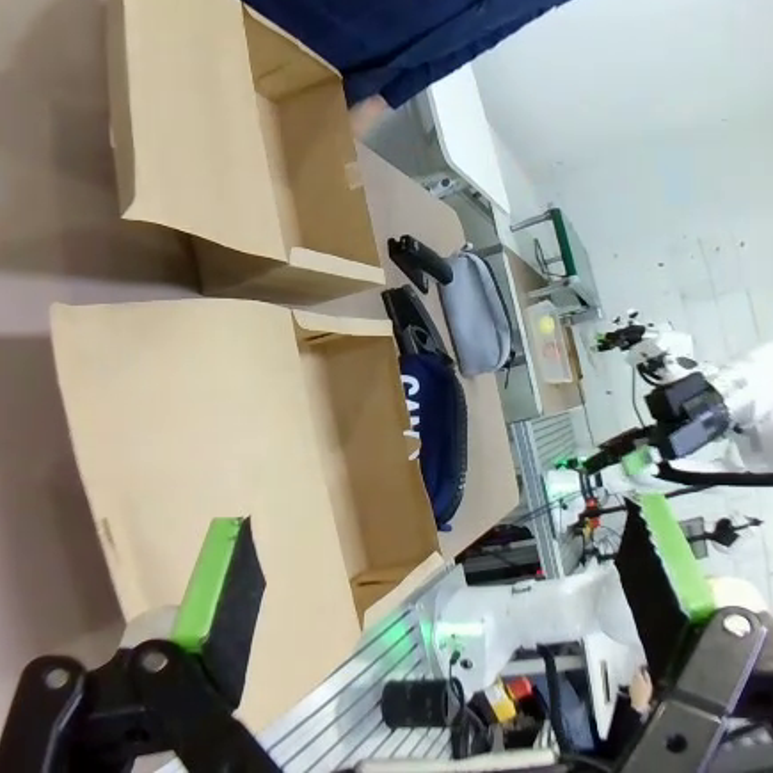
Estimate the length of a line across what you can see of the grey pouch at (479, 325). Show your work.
Actual size ~ 22.2 cm
Opposite edges: (460, 253), (492, 371)
Size in pixels = sqrt((492 - 460)**2 + (371 - 253)**2) = 122 px
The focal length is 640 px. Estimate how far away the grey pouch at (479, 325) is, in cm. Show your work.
Distance = focal length * actual size / size in pixels = 640 * 22.2 / 122 = 116.5 cm
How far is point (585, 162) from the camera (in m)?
3.535
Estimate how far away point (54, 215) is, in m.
0.371
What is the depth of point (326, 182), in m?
0.656
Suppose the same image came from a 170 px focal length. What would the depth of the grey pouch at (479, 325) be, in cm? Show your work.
Distance = focal length * actual size / size in pixels = 170 * 22.2 / 122 = 30.9 cm
